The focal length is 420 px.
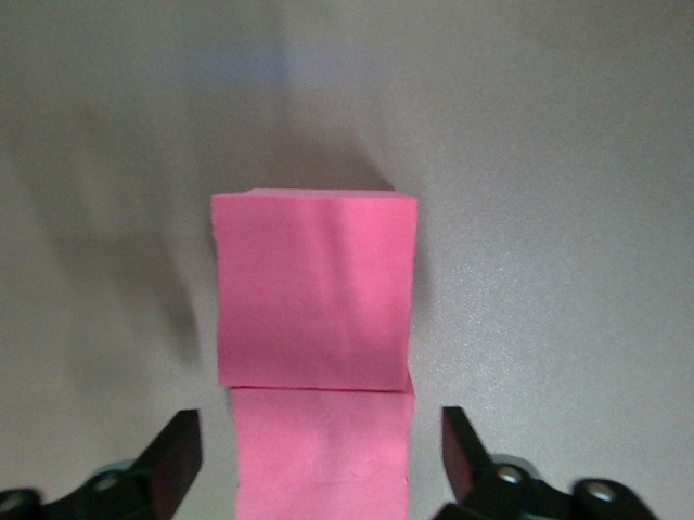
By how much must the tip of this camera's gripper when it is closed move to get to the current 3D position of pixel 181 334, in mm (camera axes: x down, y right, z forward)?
(-27, -66, 27)

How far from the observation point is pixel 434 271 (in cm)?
18.2

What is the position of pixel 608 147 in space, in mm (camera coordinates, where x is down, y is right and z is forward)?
(-47, 107, 171)

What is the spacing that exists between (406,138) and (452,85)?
0.027m

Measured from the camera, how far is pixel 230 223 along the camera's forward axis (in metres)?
0.121

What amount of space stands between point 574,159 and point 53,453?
0.277 meters

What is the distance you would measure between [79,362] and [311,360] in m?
0.133

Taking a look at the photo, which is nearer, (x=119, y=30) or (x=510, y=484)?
(x=510, y=484)

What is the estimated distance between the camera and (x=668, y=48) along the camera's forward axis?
0.163 m

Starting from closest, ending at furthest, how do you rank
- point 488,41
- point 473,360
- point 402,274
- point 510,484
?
point 510,484 → point 402,274 → point 488,41 → point 473,360

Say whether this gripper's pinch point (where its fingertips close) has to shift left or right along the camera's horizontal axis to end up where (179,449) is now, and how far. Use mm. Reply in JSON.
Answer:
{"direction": "left", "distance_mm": 42}

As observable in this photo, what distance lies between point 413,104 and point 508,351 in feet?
0.379

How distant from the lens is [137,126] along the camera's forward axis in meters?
0.172

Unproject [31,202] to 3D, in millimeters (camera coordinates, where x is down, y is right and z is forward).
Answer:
(-26, -137, 180)

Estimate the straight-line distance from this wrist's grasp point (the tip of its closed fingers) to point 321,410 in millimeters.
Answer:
32

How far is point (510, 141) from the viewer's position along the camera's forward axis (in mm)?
171

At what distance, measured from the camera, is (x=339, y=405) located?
13.4 centimetres

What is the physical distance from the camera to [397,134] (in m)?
0.171

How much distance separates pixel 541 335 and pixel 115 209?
0.195 metres

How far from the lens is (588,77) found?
0.544 ft

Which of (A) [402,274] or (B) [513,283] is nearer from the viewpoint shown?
(A) [402,274]

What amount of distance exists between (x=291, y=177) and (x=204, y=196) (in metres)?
0.038

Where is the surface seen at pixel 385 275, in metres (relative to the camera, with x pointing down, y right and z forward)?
(0.004, 0.010, 0.123)

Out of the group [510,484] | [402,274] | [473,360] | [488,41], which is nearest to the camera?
[510,484]

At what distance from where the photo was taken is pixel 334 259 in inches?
4.84

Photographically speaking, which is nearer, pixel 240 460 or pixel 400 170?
pixel 240 460

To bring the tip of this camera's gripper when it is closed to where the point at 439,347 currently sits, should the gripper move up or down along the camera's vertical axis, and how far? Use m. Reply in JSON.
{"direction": "up", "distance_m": 0.021}
